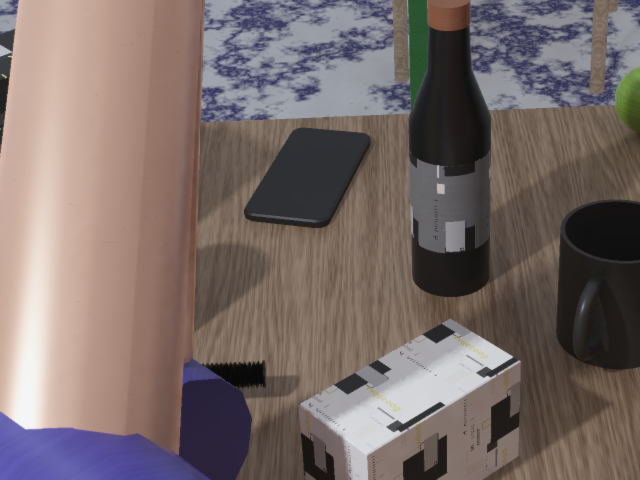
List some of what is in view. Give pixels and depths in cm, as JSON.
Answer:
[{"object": "phone", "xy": [308, 178], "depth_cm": 123.7}, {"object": "bottle", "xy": [450, 161], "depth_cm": 102.7}]

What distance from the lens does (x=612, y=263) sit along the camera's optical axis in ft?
3.152

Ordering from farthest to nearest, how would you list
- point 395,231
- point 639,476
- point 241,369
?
point 395,231
point 241,369
point 639,476

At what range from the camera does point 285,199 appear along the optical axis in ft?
3.970

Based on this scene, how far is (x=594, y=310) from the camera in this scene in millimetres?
987

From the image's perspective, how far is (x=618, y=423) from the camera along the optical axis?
37.75 inches

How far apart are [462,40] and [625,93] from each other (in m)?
0.315

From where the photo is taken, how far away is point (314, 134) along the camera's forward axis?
4.276 feet

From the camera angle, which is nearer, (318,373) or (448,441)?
(448,441)

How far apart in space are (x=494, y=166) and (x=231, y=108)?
1564 millimetres

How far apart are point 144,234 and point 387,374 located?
393 mm

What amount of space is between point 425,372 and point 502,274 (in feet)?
0.800

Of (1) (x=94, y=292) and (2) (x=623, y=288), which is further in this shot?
(2) (x=623, y=288)

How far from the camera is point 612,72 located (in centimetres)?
281.0

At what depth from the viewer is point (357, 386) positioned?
0.881 m

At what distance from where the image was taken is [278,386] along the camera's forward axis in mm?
1012

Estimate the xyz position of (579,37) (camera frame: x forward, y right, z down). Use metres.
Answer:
(2.951, 0.534, -0.417)

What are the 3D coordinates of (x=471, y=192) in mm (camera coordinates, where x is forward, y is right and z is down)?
(1045, 110, -35)
